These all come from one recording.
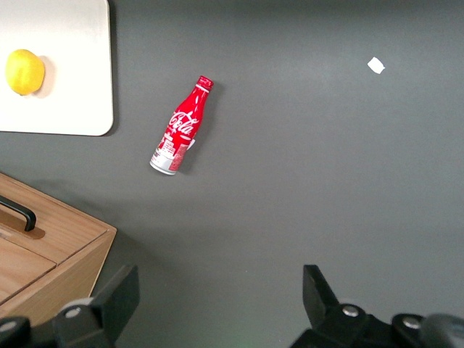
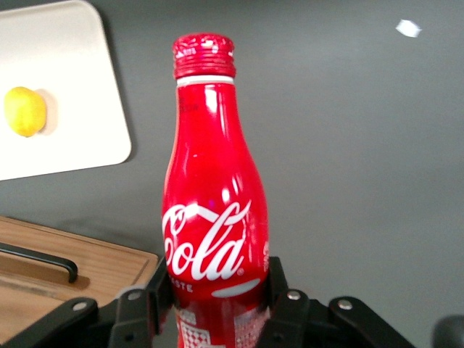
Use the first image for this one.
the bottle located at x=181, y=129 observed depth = 491 mm.
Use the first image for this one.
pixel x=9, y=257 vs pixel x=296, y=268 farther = Pixel x=296, y=268.
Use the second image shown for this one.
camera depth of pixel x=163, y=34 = 452 mm.
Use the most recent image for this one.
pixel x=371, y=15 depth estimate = 440 mm.
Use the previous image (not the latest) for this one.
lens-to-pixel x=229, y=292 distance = 601 mm.
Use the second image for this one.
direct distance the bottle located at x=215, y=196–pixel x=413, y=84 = 494 mm.
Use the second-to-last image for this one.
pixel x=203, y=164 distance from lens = 552 mm.
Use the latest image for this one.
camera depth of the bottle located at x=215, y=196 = 111 mm.
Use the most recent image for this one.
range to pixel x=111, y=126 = 487 mm.
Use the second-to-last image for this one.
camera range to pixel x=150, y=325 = 629 mm.
